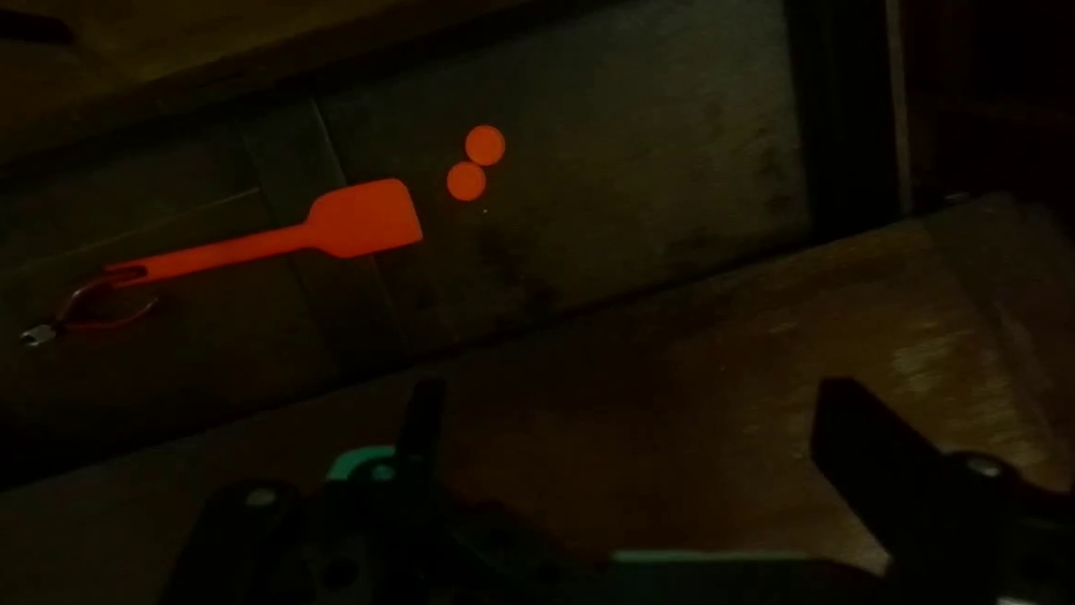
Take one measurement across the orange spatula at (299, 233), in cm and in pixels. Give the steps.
Real size ≈ 24.8 cm
Edge pixels: (135, 273), (413, 207)
Size in pixels = √((413 − 135)² + (273 − 207)²) = 286 px
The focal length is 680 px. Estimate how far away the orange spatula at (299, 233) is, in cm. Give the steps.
Distance from the camera = focal length × real size / size in pixels = 680 × 24.8 / 286 = 59.0 cm
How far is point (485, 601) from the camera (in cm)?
8.7
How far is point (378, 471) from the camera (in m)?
0.115
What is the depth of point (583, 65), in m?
0.539
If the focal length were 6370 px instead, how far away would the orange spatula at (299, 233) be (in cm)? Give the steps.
Distance from the camera = focal length × real size / size in pixels = 6370 × 24.8 / 286 = 552.4 cm
